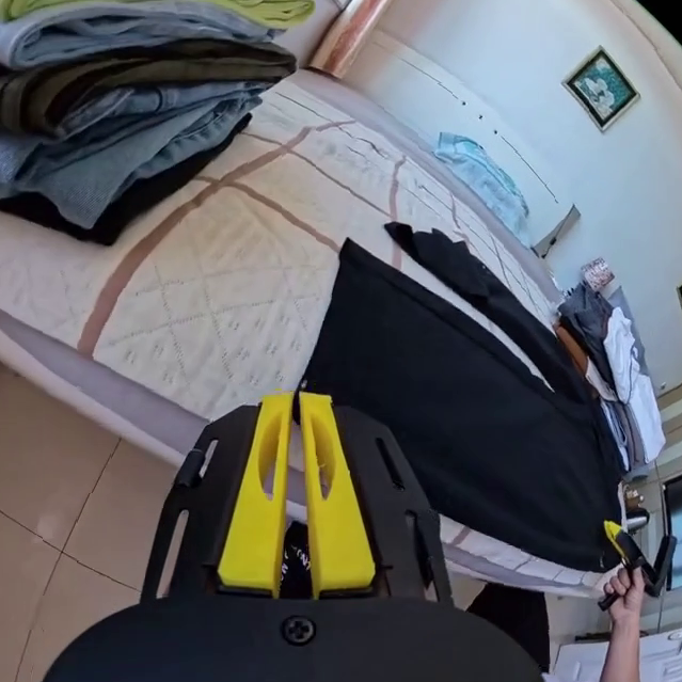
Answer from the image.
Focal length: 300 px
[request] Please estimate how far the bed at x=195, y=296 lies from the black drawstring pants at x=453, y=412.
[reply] The estimated distance from the black drawstring pants at x=453, y=412 to the bed at x=195, y=296 is 0.226 meters.
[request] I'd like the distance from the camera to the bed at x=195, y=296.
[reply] Along the camera's viewing axis, the bed at x=195, y=296 is 0.174 meters out.
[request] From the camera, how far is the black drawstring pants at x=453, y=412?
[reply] The black drawstring pants at x=453, y=412 appears at a camera distance of 0.256 meters.
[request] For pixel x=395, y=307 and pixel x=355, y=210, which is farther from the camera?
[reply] Comparing pixel x=355, y=210 and pixel x=395, y=307, the more distant object is pixel x=355, y=210.
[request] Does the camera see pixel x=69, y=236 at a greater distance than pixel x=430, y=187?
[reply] no
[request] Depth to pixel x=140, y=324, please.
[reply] The z-distance from the camera to pixel x=140, y=324 is 0.156 meters.
